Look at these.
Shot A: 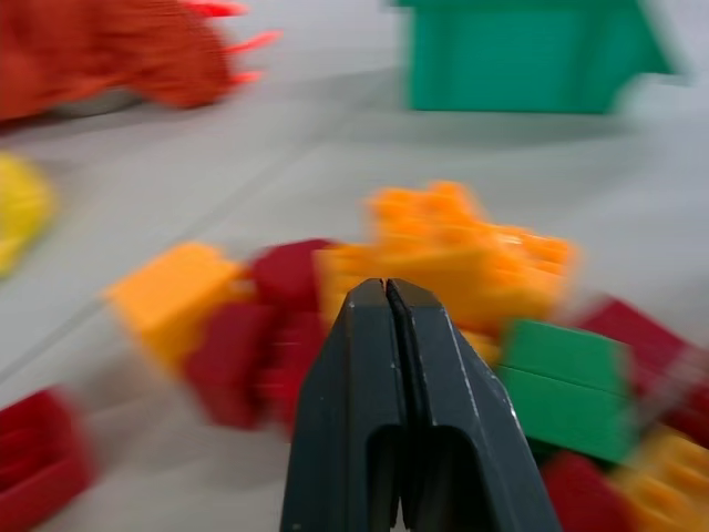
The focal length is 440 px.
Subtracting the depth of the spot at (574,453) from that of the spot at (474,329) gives 3.7 centimeters.
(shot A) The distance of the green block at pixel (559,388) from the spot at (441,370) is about 7.2 centimeters.
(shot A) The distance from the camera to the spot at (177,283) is 15.5 centimeters.
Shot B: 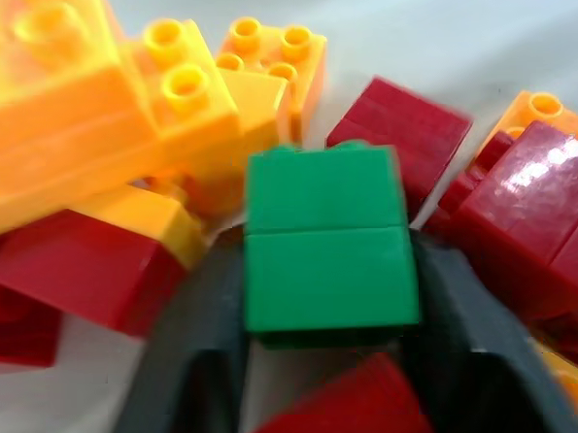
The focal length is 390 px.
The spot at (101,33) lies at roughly 6.8 centimeters from the camera.
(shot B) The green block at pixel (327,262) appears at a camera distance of 7.3 centimeters.
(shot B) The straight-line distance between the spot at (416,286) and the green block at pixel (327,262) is 1.7 centimeters.
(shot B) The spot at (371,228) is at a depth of 7.7 centimeters.
